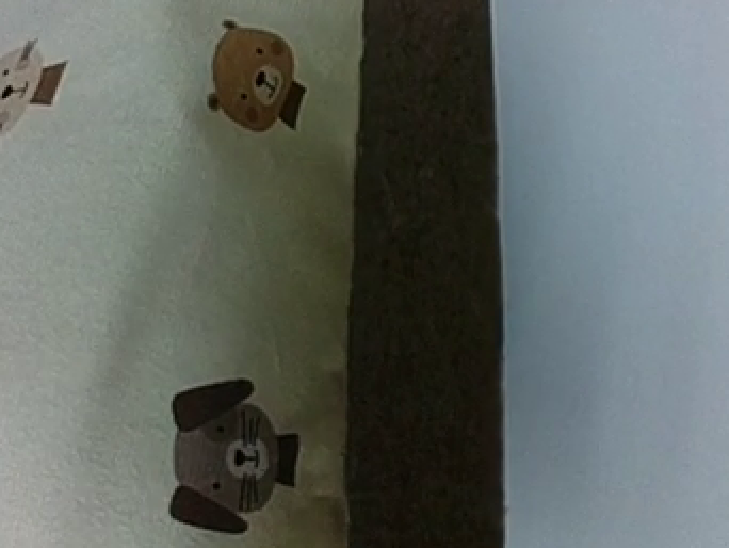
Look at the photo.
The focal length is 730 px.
How far does the spot at [710, 320] sit from the spot at [563, 41], in cm? -> distance from the spot at [563, 41] to the spot at [710, 320] is roughly 16.7 cm
From where the camera stands, is the spot at [710, 320] or the spot at [448, 297] closer? -> In the comparison between the spot at [710, 320] and the spot at [448, 297], the closer to the camera is the spot at [448, 297].
Compute the norm of the vector from the spot at [318, 210] to the spot at [9, 146]. (Unit: cm) -> Taking depth into account, the spot at [318, 210] and the spot at [9, 146] are 7.2 cm apart.
Which of these is closer to the viewer: the spot at [612, 52] or the spot at [621, 546]? -> Of the two, the spot at [612, 52] and the spot at [621, 546], the one nearest the camera is the spot at [621, 546].
